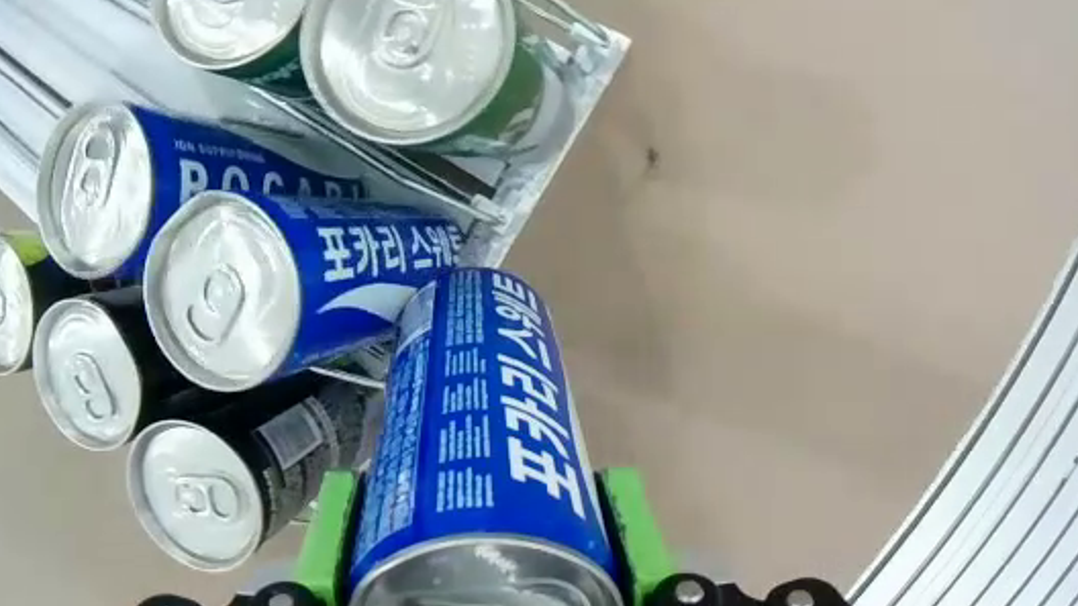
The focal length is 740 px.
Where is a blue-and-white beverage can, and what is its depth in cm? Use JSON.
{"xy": [266, 286], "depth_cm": 17.4}
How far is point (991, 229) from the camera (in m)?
0.263
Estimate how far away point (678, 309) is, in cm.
29.9
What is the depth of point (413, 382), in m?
0.159
